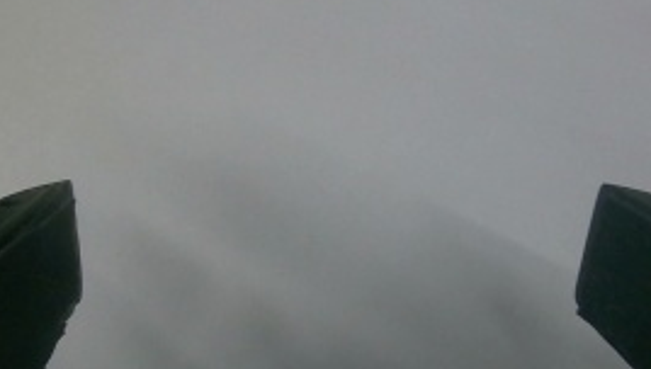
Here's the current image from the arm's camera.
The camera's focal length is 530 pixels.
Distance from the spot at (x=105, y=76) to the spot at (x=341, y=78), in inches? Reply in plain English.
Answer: Measured in 3D, the distance from the spot at (x=341, y=78) to the spot at (x=105, y=76) is 3.3 inches.
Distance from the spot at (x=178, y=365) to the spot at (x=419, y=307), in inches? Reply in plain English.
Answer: Measured in 3D, the distance from the spot at (x=419, y=307) to the spot at (x=178, y=365) is 2.5 inches.
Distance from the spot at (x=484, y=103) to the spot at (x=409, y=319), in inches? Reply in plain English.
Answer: Measured in 3D, the distance from the spot at (x=409, y=319) to the spot at (x=484, y=103) is 3.3 inches.
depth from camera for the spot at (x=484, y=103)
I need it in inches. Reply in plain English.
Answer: The spot at (x=484, y=103) sits 7.4 inches from the camera.
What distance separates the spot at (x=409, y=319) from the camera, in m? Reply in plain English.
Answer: The z-distance from the camera to the spot at (x=409, y=319) is 0.142 meters.
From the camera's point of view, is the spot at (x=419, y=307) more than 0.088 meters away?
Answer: Yes
